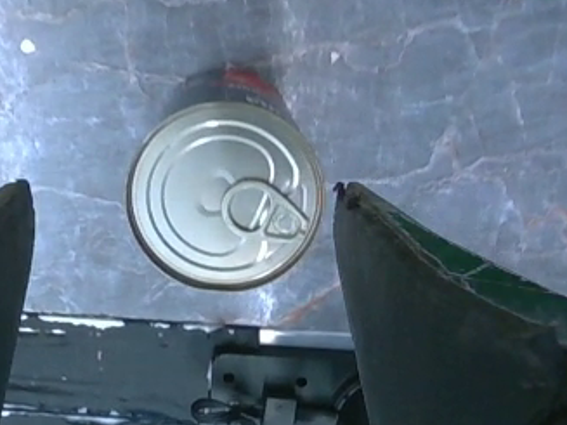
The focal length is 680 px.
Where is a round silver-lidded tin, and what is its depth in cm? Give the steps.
Pixel: (228, 184)
Opposite edges: (152, 134), (310, 241)
Apparent span = sqrt((310 - 152)**2 + (241 - 134)**2) = 191 px
Real span ~ 7.2 cm
Depth = focal length * real span / apparent span = 680 * 7.2 / 191 = 25.6 cm
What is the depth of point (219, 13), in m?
0.344
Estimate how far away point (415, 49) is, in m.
0.343
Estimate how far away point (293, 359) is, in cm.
37.1
